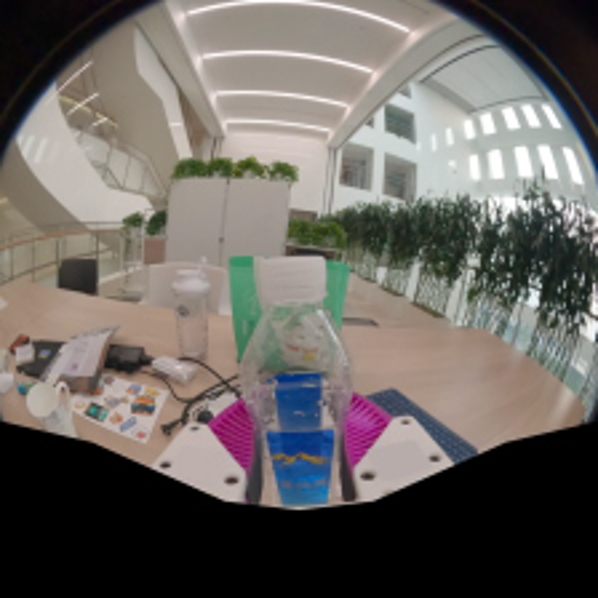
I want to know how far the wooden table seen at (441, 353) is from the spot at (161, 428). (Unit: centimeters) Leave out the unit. 85
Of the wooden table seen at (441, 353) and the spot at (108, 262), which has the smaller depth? wooden table seen at (441, 353)
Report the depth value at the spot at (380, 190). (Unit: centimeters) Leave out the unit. 565
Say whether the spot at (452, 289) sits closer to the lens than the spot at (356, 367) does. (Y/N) N.
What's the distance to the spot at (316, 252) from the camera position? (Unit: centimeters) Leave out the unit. 288
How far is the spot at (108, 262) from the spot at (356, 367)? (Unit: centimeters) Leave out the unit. 510
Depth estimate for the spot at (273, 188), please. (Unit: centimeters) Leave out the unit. 255
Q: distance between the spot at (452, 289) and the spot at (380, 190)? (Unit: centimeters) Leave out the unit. 431
